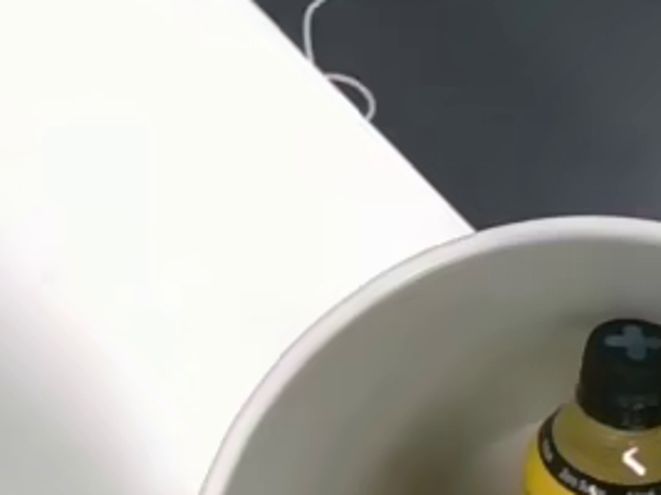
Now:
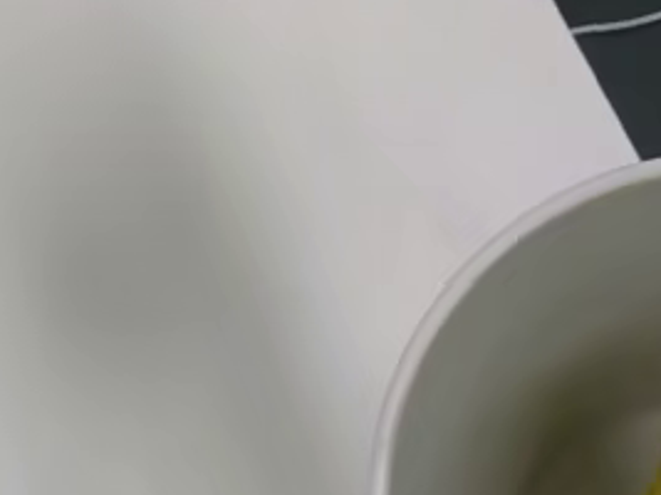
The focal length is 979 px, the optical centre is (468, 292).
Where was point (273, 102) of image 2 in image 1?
[9, 225]
